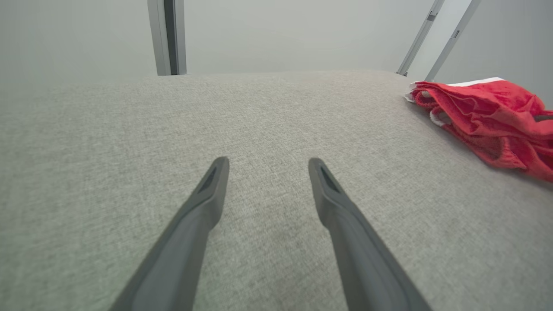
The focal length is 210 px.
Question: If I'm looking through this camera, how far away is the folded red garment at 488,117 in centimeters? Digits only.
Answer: 19.3

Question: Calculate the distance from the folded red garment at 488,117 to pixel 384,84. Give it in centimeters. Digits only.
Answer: 17.2

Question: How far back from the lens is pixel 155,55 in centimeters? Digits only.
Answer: 47.2

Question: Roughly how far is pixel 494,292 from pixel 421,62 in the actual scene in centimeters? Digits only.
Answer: 110.1

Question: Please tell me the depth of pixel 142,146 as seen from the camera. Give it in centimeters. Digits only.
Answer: 13.4

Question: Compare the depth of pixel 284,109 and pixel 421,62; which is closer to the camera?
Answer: pixel 284,109

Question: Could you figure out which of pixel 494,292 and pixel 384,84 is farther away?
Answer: pixel 384,84

